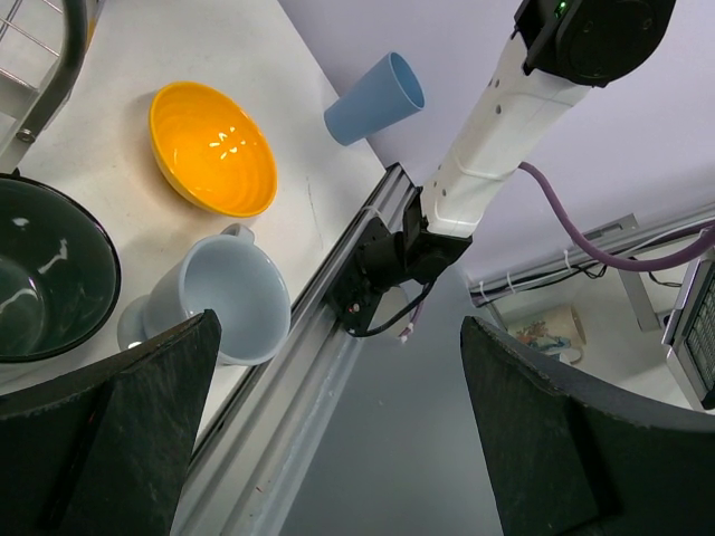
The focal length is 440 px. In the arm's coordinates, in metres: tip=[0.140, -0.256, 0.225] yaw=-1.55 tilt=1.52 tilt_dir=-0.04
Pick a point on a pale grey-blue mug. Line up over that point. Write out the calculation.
Pale grey-blue mug: at (227, 276)
Spot straight below the gripper: (74, 427)
Error right in the picture ≈ 0.040 m
Error up in the picture ≈ 0.103 m
Picture right, in the arm's axes = (cos(yaw), sin(yaw)) = (cos(-1.55), sin(-1.55)) = (0.021, -1.000)
Picture up, in the arm's axes = (-sin(yaw), cos(yaw)) = (1.000, 0.021)
Move = error right × picture right + error up × picture up = 0.040 × (0.021, -1.000) + 0.103 × (1.000, 0.021) = (0.104, -0.038) m
Target = tip + move = (0.140, -0.256) + (0.104, -0.038) = (0.244, -0.294) m
Distance to move = √(0.104² + (-0.038)²) = 0.111 m
Lined up to begin with (within 0.02 m)? 0.111 ≥ 0.02, so no
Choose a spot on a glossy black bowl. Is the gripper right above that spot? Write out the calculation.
Glossy black bowl: at (60, 273)
Spot straight below the gripper: (74, 427)
Error right in the picture ≈ -0.051 m
Error up in the picture ≈ 0.067 m
Picture right, in the arm's axes = (cos(yaw), sin(yaw)) = (cos(-1.55), sin(-1.55)) = (0.021, -1.000)
Picture up, in the arm's axes = (-sin(yaw), cos(yaw)) = (1.000, 0.021)
Move = error right × picture right + error up × picture up = -0.051 × (0.021, -1.000) + 0.067 × (1.000, 0.021) = (0.066, 0.052) m
Target = tip + move = (0.140, -0.256) + (0.066, 0.052) = (0.206, -0.204) m
Distance to move = √(0.066² + 0.052²) = 0.084 m
Lined up (within 0.02 m)? 0.084 ≥ 0.02, so no
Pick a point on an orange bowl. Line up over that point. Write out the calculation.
Orange bowl: at (212, 151)
Spot straight below the gripper: (74, 427)
Error right in the picture ≈ 0.021 m
Error up in the picture ≈ 0.255 m
Picture right, in the arm's axes = (cos(yaw), sin(yaw)) = (cos(-1.55), sin(-1.55)) = (0.021, -1.000)
Picture up, in the arm's axes = (-sin(yaw), cos(yaw)) = (1.000, 0.021)
Move = error right × picture right + error up × picture up = 0.021 × (0.021, -1.000) + 0.255 × (1.000, 0.021) = (0.255, -0.016) m
Target = tip + move = (0.140, -0.256) + (0.255, -0.016) = (0.395, -0.272) m
Distance to move = √(0.255² + (-0.016)²) = 0.256 m
Lined up to begin with (within 0.02 m)? 0.256 ≥ 0.02, so no
